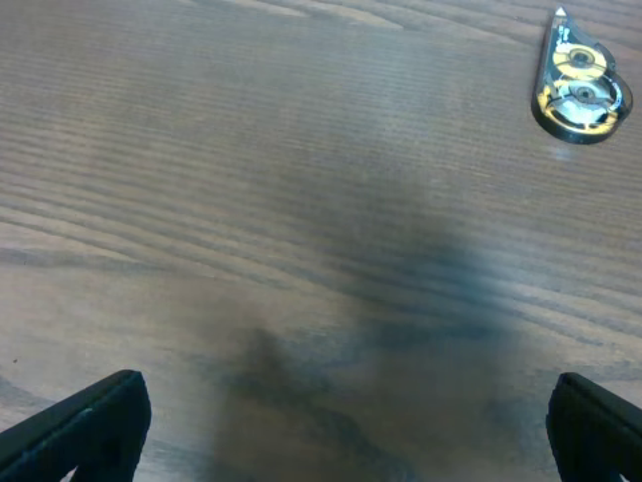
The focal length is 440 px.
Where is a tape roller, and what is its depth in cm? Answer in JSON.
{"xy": [581, 95], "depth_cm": 22.5}
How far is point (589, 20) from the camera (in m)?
0.271
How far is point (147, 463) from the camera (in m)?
0.158
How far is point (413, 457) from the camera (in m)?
0.159
